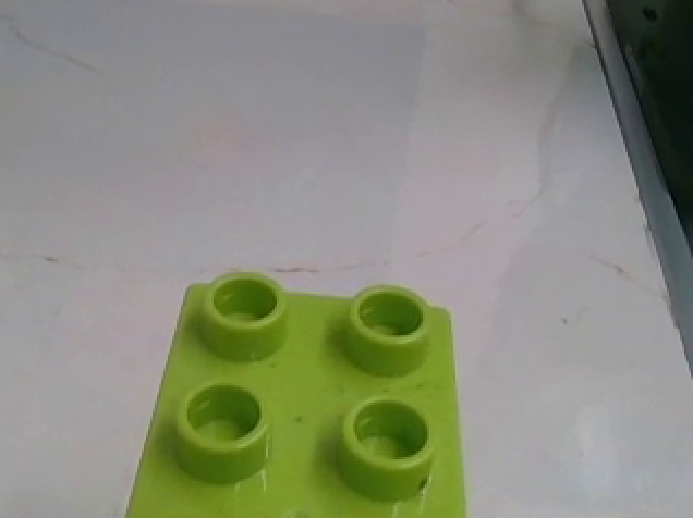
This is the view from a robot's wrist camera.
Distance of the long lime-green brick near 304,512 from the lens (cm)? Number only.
8.2
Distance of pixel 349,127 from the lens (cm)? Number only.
34.5
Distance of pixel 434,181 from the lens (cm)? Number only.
31.9
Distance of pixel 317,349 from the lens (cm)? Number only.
9.9
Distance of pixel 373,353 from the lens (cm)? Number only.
9.6
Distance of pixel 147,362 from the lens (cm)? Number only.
23.5
